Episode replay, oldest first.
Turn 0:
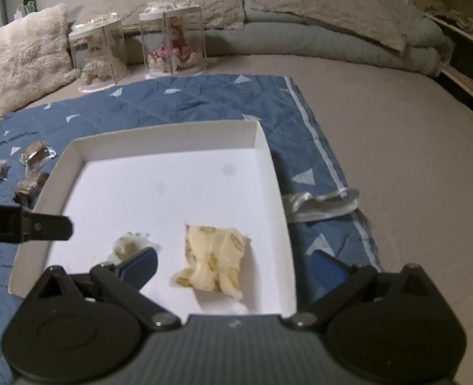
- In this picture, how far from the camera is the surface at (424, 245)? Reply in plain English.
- Measured from the camera, the surface at (424, 245) is 26.9 cm away.
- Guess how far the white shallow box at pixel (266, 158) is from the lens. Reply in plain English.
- The white shallow box at pixel (266, 158) sits 29.9 cm from the camera.
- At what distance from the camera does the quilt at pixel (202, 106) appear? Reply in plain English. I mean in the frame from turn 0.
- The quilt at pixel (202, 106) sits 46.7 cm from the camera.
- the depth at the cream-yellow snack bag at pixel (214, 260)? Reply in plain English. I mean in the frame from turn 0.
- The depth of the cream-yellow snack bag at pixel (214, 260) is 22.2 cm.
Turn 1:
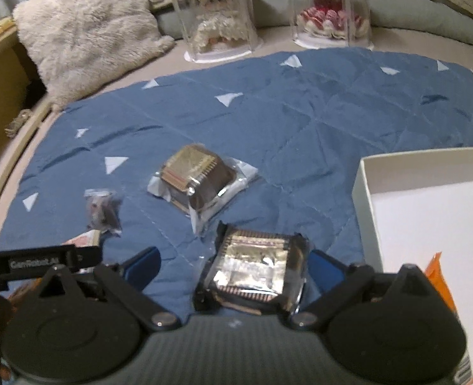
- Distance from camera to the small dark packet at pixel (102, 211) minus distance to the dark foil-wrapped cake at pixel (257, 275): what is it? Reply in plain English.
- Relative to the camera, the small dark packet at pixel (102, 211) is deeper than the dark foil-wrapped cake at pixel (257, 275) by 7.1 cm.
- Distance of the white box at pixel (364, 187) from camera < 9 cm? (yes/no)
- no
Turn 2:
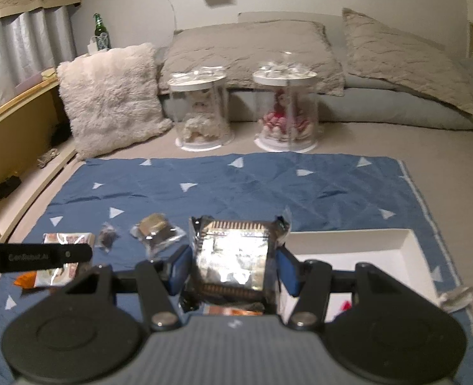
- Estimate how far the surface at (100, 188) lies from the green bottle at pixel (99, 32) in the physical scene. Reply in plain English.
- The distance of the green bottle at pixel (99, 32) from the surface at (100, 188) is about 97.4 cm.
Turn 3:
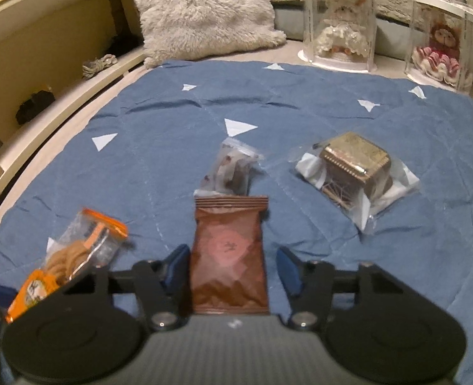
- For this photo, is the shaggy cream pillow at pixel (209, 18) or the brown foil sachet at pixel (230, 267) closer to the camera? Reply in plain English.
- Comparing the shaggy cream pillow at pixel (209, 18) and the brown foil sachet at pixel (230, 267), the smaller distance from the camera belongs to the brown foil sachet.
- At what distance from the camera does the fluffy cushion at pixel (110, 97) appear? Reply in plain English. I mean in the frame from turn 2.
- The depth of the fluffy cushion at pixel (110, 97) is 64.0 cm.
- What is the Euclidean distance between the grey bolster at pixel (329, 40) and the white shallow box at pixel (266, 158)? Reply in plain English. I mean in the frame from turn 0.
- Going straight from the grey bolster at pixel (329, 40) to the white shallow box at pixel (266, 158) covers 78.7 cm.
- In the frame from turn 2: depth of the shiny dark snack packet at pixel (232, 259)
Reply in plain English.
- Along the camera's viewing axis, the shiny dark snack packet at pixel (232, 259) is 12.2 cm out.
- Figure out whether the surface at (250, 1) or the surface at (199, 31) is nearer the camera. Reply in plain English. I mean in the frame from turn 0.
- Between the surface at (250, 1) and the surface at (199, 31), the nearer to the camera turns out to be the surface at (199, 31).
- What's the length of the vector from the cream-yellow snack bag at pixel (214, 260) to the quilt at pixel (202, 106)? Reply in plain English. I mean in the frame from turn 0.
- Going straight from the cream-yellow snack bag at pixel (214, 260) to the quilt at pixel (202, 106) covers 34.9 cm.
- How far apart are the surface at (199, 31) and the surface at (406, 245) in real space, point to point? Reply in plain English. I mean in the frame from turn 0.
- The vector from the surface at (199, 31) to the surface at (406, 245) has a length of 72.2 cm.
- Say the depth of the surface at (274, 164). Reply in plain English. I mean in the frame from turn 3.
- From where the picture was taken, the surface at (274, 164) is about 22.0 cm away.
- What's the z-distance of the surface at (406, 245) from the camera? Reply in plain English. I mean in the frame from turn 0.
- The photo places the surface at (406, 245) at a depth of 27.1 cm.
